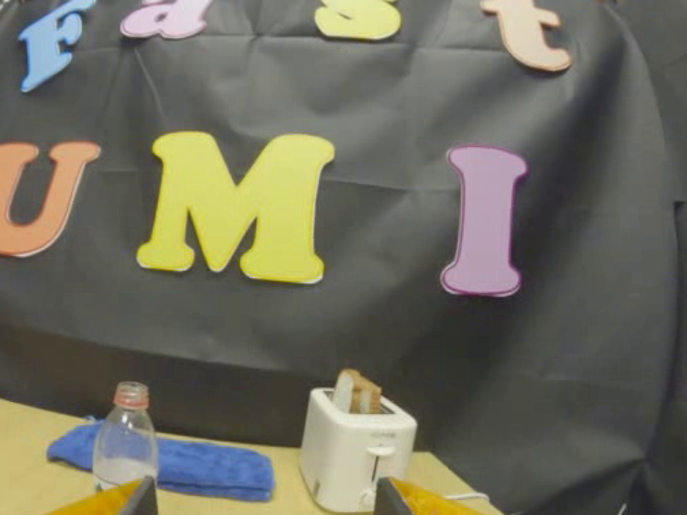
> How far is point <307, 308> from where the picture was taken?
30.3 inches, roughly.
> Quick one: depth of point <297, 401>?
Maybe 29.8 inches.
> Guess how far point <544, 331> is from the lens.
I'd say 29.1 inches.
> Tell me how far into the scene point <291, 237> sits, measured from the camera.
Approximately 31.2 inches.
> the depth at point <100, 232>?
Close to 31.4 inches.
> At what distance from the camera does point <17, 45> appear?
The camera is 35.8 inches from point <17, 45>.
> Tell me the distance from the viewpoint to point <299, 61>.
It's about 34.2 inches away.
